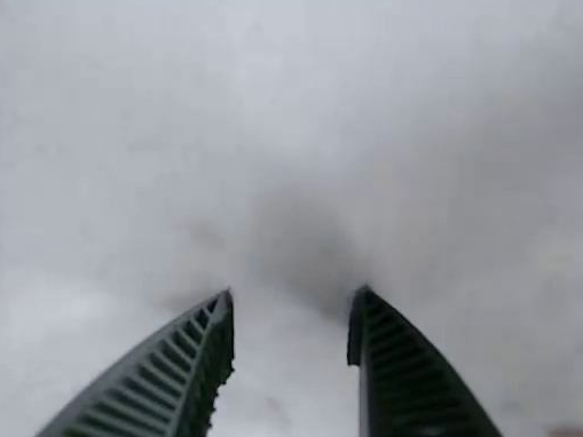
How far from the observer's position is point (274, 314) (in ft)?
0.466

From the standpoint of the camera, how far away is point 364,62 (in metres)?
0.114

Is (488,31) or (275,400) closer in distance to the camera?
(488,31)

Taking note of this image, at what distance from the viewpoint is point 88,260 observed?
0.443 ft

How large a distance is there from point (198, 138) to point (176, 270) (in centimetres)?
3.7

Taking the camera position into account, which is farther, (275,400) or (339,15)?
(275,400)

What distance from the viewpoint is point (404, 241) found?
13.2 centimetres

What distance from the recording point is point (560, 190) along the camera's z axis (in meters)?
0.127

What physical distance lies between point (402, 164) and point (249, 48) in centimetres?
4.4

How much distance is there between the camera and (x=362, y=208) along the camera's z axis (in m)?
0.128

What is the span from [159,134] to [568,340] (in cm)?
11.7

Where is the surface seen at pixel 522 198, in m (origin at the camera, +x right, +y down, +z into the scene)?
(0.054, -0.005, 0.127)

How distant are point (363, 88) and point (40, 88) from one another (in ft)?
0.241

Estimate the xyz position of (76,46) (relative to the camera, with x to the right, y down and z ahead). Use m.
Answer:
(-0.048, -0.038, 0.112)

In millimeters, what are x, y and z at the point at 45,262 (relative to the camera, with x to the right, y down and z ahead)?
(-66, 12, 135)

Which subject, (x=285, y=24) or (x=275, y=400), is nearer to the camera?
(x=285, y=24)

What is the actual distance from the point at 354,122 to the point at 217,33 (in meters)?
0.036

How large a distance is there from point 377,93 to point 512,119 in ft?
0.100

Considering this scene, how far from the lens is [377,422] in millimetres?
89

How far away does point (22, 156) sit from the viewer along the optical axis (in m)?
0.123

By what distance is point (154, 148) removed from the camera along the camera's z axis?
0.401 feet
